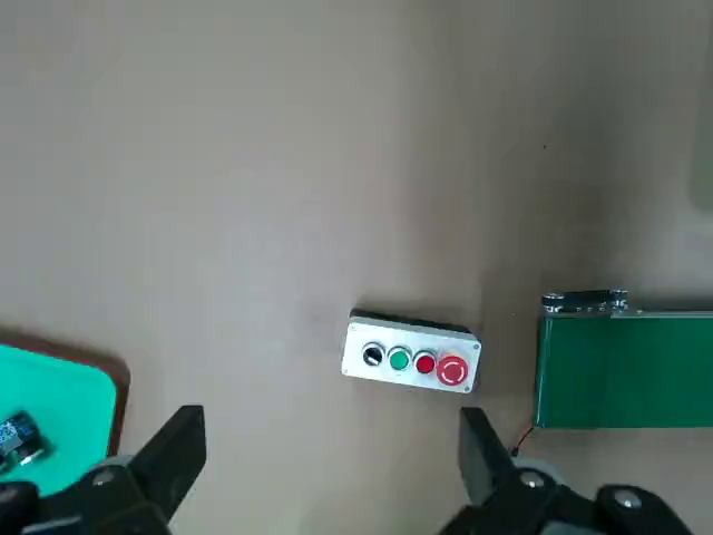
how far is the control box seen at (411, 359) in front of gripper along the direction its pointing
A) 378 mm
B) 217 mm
A) 378 mm
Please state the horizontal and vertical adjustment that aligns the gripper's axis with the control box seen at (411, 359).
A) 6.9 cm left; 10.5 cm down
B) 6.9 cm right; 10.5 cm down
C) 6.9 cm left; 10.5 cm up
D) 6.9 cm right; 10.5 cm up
B) 6.9 cm right; 10.5 cm down
